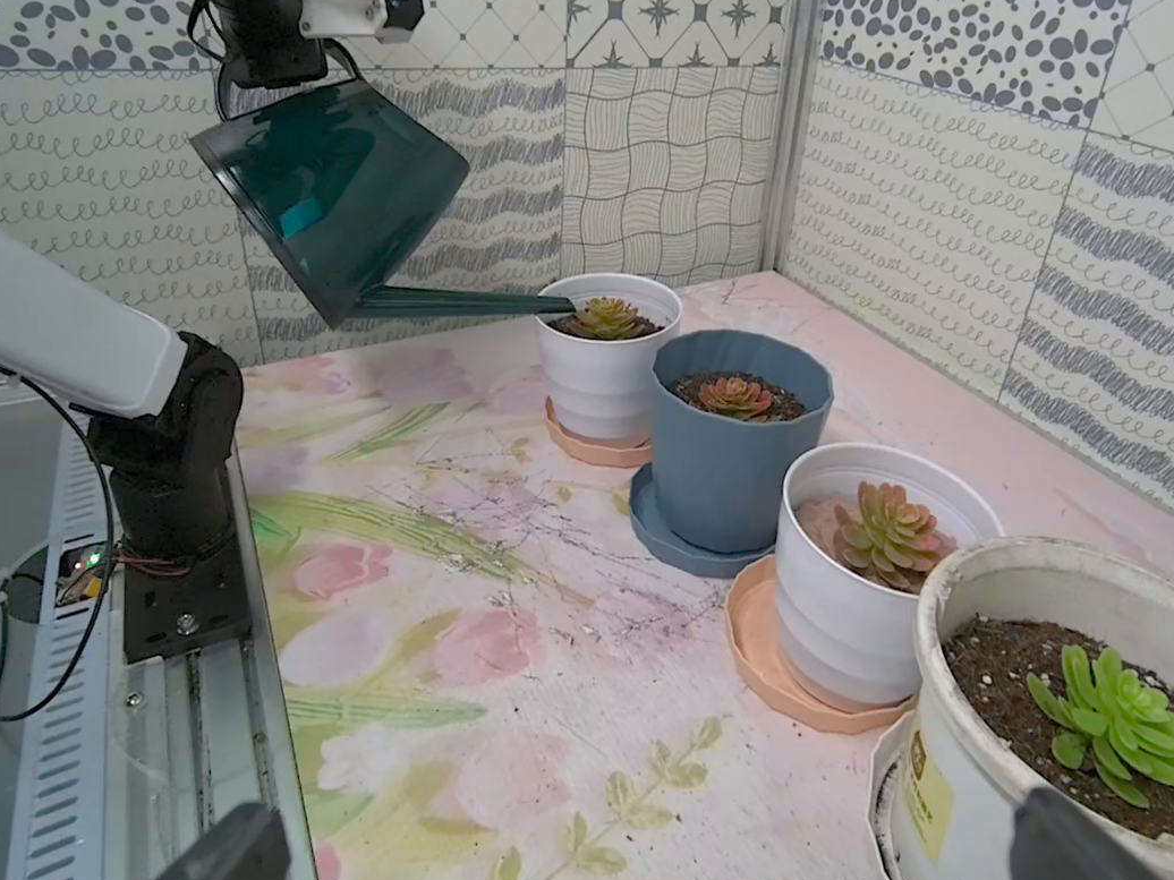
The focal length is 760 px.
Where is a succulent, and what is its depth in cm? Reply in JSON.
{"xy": [1120, 723], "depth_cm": 32.7}
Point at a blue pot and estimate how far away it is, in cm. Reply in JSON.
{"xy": [720, 463], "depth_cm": 52.9}
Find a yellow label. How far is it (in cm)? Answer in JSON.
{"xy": [924, 779], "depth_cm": 35.9}
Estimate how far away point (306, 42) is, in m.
0.578
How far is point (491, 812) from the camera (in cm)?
41.1
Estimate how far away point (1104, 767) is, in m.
0.326
